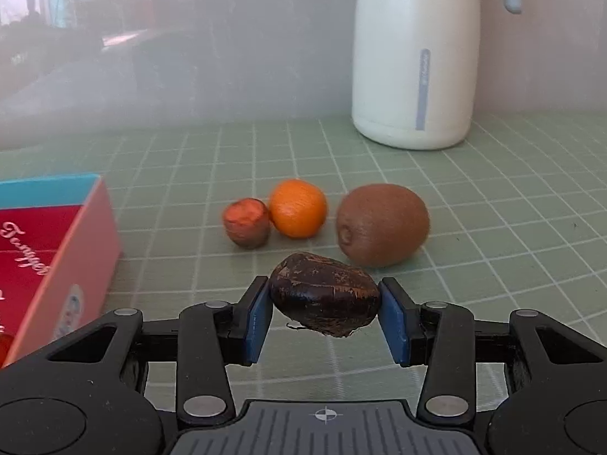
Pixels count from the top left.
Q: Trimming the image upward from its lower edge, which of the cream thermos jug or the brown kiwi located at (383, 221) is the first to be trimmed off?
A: the brown kiwi
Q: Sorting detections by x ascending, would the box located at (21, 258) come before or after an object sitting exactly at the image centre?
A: before
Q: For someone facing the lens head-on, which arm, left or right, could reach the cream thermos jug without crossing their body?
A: left
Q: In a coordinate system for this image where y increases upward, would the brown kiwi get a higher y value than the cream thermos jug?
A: no
